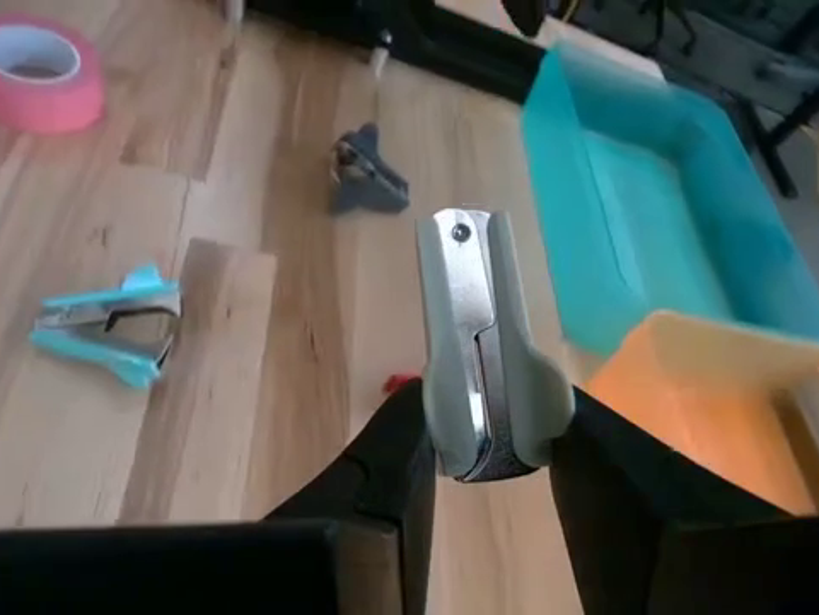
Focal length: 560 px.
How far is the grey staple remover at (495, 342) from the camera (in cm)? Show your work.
Physical size ≈ 4.9 cm
Edge pixels: (491, 212), (500, 480)
Apparent size = sqrt((500 - 491)^2 + (480 - 212)^2) = 268 px
Depth = focal length * physical size / apparent size = 560 * 4.9 / 268 = 10.2 cm
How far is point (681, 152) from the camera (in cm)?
53.1
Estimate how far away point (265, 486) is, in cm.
23.2
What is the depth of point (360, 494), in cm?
6.4
